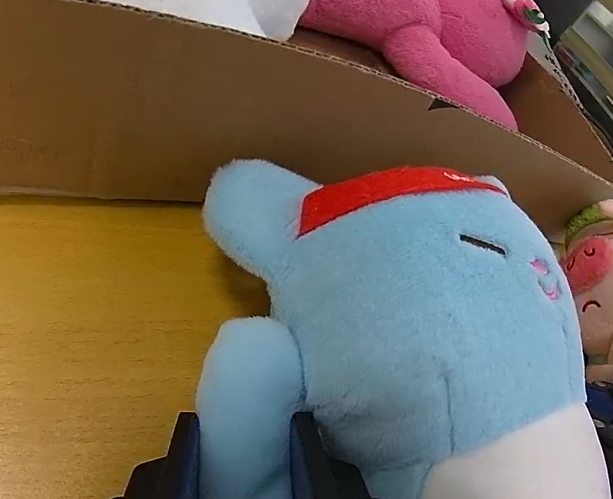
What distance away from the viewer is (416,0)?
305mm

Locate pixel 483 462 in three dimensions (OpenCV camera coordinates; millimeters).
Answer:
(41, 45, 85)

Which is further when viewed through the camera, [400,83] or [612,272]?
[612,272]

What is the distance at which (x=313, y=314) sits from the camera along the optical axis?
0.112 m

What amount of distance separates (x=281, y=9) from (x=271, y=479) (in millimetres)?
187

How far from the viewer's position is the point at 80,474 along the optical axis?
10.9 centimetres

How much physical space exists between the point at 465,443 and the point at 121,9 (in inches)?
5.26

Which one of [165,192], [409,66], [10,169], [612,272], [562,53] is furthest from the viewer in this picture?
[562,53]

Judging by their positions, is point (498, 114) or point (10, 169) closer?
point (10, 169)

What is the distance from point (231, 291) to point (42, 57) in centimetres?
11.1

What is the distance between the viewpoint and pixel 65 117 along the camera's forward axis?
0.397 feet

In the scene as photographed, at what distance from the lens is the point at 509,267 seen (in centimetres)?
10.6

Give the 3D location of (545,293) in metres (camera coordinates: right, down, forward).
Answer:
(0.064, 0.009, 0.106)

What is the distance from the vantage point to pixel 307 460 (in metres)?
0.082

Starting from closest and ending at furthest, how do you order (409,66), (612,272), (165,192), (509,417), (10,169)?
1. (509,417)
2. (10,169)
3. (165,192)
4. (612,272)
5. (409,66)

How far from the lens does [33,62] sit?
100 millimetres

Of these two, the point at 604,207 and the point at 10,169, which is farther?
the point at 604,207

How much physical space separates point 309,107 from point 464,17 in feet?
0.897

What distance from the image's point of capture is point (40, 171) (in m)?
0.138

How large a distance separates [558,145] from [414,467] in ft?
1.277

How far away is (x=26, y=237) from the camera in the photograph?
0.145m

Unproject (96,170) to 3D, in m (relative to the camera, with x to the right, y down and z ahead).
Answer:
(-0.075, -0.031, 0.147)

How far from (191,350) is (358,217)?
7.7cm
